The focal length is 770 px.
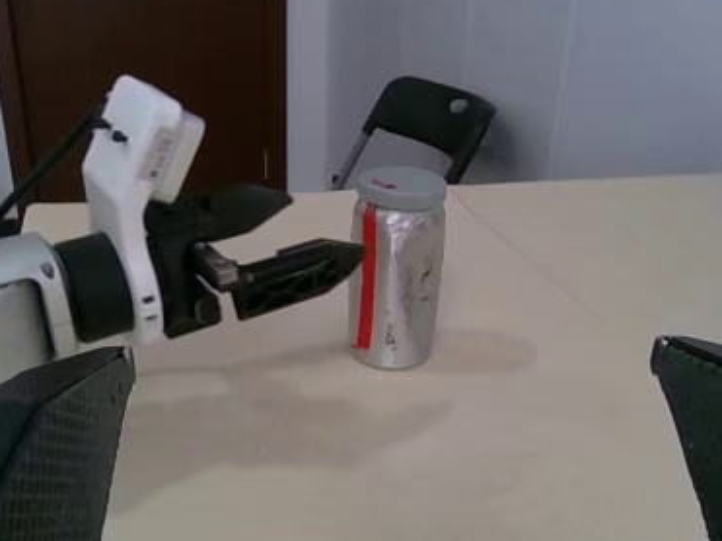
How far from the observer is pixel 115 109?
30.6cm

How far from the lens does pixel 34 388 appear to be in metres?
0.077

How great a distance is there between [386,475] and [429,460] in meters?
0.025

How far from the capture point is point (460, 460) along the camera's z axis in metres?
0.377

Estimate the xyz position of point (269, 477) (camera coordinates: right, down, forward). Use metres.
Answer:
(-0.043, 0.096, 0.354)

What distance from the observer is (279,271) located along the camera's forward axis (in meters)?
0.351

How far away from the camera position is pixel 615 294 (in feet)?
1.841

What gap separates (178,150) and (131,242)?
0.041 m

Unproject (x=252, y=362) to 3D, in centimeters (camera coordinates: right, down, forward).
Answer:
(-6.3, 5.3, 44.5)

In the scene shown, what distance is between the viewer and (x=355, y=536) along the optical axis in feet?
1.066

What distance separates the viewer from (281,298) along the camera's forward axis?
0.363 metres

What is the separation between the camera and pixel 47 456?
72 mm

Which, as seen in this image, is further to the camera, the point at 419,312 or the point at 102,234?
the point at 419,312

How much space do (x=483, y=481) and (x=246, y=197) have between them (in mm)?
175

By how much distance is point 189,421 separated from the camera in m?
0.389

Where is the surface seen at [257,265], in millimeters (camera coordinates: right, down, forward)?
(-47, -2, 349)

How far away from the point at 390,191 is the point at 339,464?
0.144 metres

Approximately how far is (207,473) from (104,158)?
150 millimetres

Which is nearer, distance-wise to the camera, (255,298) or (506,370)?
(255,298)

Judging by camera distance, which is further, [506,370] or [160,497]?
[506,370]

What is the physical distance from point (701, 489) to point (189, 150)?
255 millimetres
